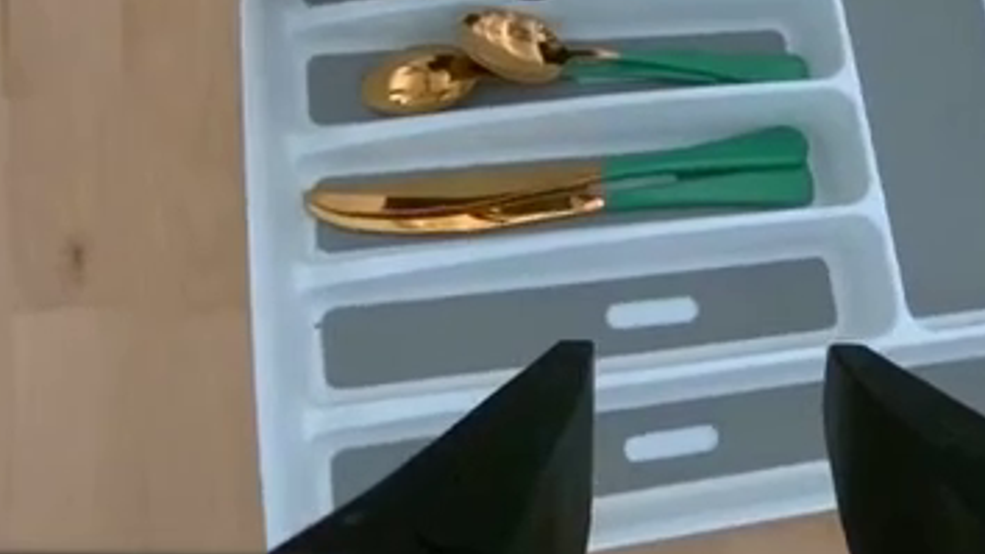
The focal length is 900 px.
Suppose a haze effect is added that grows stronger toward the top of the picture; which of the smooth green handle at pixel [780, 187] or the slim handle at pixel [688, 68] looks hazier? the slim handle
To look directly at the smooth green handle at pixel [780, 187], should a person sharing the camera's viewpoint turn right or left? right
